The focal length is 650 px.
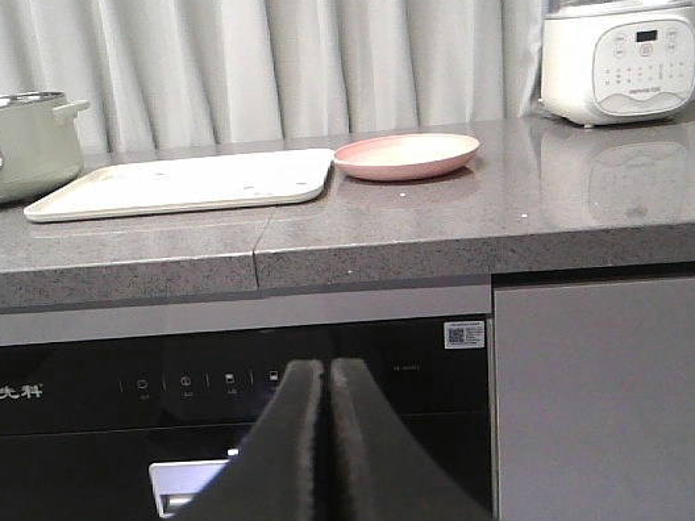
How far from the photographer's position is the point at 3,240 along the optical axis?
74.8 cm

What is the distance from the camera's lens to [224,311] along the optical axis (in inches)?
26.10

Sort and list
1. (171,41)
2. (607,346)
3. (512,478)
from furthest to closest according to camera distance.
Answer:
1. (171,41)
2. (512,478)
3. (607,346)

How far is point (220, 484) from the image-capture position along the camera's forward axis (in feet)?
0.252

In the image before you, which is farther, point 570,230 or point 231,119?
point 231,119

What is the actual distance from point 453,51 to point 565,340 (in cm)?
69.5

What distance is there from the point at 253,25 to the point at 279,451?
1.170 meters

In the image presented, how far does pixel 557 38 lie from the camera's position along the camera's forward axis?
3.385 ft

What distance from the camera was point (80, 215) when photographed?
79.2cm

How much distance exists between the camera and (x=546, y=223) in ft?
2.075

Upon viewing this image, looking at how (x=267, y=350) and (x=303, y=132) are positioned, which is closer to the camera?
(x=267, y=350)

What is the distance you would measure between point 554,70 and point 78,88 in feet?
2.815

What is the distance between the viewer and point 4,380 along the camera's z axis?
70.6 cm

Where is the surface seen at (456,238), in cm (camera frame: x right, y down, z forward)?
(10.2, -2.0, 61.5)

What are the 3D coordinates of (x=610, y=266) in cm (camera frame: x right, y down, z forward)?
(24.4, 0.5, 62.0)

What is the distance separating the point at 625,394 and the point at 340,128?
0.730 metres

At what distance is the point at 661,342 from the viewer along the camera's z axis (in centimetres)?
65.5

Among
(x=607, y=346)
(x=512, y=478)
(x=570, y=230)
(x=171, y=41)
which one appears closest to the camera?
(x=570, y=230)

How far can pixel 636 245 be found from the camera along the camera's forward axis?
610 mm

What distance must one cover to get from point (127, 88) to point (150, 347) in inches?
27.53

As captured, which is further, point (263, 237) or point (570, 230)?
point (263, 237)

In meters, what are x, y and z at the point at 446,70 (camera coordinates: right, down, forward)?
(0.181, -0.348, 1.195)

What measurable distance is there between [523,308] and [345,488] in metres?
0.586
